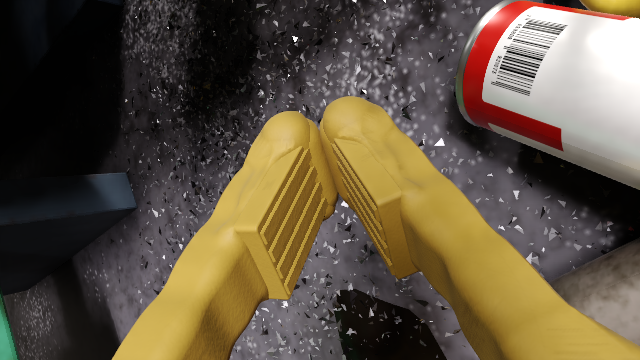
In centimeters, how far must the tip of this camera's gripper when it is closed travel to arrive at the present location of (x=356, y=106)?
2.1

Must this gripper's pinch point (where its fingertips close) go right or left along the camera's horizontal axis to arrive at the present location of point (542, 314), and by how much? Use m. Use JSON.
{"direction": "right", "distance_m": 0.027}

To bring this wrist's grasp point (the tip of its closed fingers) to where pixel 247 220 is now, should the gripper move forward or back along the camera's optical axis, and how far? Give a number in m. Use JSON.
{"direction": "back", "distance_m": 0.034}

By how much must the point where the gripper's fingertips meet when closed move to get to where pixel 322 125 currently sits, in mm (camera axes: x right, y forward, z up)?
(-2, -14, 5)

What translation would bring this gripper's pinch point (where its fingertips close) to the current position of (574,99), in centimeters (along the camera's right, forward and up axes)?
(9.7, 6.4, 2.3)

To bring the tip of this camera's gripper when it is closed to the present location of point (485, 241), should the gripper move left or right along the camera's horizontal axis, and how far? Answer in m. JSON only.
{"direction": "right", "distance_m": 0.024}

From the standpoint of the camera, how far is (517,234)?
29.3cm

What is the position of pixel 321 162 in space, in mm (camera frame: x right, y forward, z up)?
(0, 125, 4)

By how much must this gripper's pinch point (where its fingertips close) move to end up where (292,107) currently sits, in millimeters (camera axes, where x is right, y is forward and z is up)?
(-23, 247, 46)

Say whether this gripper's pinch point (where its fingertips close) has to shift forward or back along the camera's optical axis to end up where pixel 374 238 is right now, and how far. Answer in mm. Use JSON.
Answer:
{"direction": "back", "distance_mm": 23}

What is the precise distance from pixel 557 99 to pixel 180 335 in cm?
17.9

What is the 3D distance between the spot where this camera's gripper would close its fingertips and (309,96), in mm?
245

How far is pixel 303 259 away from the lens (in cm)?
11.6

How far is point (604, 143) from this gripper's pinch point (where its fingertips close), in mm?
122

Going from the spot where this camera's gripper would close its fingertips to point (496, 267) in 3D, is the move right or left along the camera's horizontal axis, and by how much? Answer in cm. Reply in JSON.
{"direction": "right", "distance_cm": 2.4}

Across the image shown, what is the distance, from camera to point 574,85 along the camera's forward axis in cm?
20.0

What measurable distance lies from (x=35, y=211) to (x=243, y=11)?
0.793ft

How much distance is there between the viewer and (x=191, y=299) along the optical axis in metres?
0.091

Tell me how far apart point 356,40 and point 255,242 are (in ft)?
0.891

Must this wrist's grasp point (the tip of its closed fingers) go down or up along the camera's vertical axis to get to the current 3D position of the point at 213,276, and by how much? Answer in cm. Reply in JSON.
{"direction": "down", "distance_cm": 2.6}
